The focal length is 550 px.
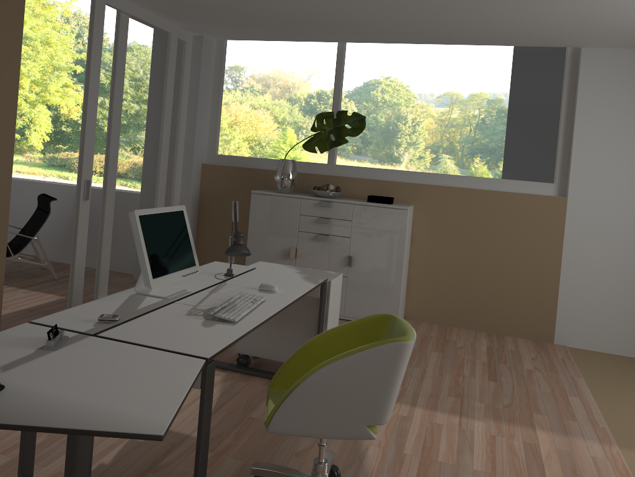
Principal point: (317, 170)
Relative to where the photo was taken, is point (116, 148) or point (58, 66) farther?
point (58, 66)

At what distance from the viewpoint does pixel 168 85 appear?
5242 mm

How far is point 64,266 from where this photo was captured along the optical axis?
618cm

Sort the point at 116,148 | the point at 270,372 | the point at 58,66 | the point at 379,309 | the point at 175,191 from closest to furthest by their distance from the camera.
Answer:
1. the point at 270,372
2. the point at 116,148
3. the point at 379,309
4. the point at 175,191
5. the point at 58,66

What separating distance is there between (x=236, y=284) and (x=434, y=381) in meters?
1.62

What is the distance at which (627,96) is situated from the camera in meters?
4.69

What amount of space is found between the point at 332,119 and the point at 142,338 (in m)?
3.45

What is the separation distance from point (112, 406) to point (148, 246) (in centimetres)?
115

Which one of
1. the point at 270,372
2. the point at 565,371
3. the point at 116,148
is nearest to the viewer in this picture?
the point at 270,372

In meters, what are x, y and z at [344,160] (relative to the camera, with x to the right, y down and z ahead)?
(0.27, -0.10, 5.52)

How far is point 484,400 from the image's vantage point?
3488 millimetres

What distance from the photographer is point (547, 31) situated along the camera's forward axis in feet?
14.4

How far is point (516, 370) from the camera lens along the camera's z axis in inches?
161

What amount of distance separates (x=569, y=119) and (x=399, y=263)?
200cm

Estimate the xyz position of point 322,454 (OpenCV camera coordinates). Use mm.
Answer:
(21, 1124, 2169)

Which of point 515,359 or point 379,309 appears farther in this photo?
point 379,309

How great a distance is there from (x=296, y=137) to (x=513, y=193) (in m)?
2.20

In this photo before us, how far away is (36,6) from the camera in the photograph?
39.6ft

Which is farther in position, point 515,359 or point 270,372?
point 515,359

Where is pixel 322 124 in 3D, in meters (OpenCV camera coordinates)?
(0.05, -0.45, 5.32)

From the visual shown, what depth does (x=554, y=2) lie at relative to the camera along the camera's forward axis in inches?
144

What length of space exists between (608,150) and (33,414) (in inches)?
185

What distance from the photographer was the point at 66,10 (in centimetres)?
1231
